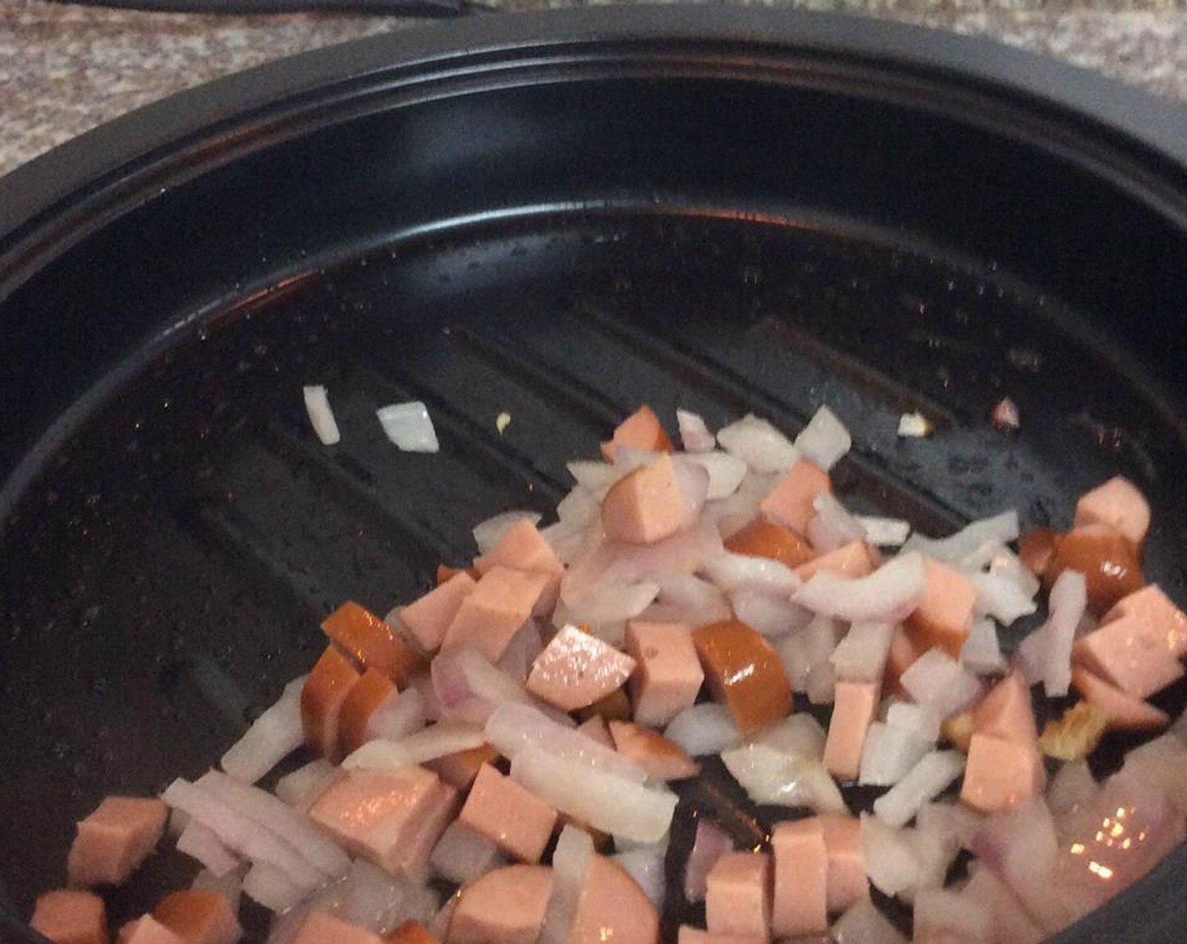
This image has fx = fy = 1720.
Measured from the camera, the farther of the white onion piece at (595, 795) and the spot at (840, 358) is the spot at (840, 358).
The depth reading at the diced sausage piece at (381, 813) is 28 cm.
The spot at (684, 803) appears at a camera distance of 30 cm.
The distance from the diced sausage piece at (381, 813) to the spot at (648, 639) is 6 cm.
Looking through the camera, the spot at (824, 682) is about 31 cm away.
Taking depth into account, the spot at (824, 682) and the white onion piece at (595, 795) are 5 cm apart.
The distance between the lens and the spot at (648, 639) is 30 cm.
